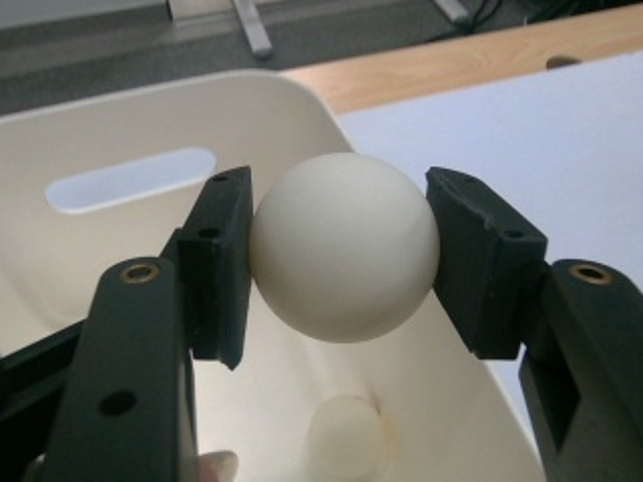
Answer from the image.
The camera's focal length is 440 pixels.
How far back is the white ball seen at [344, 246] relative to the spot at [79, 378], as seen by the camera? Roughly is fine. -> 4 centimeters
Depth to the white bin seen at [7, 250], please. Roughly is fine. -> 21 centimeters
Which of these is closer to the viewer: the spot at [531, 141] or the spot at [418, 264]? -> the spot at [418, 264]
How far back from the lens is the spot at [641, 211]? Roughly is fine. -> 35 centimeters
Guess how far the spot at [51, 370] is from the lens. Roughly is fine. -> 7 centimeters
